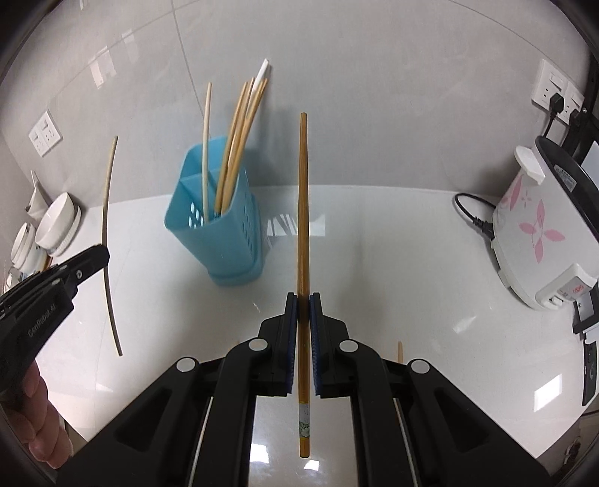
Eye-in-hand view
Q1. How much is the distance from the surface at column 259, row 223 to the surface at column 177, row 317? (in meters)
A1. 0.19

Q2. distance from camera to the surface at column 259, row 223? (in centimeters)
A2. 35

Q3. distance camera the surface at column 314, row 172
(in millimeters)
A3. 370

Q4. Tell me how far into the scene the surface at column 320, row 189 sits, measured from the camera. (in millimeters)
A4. 391

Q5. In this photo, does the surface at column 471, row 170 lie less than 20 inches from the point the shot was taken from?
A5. Yes.

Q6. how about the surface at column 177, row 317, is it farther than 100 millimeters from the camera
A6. Yes.

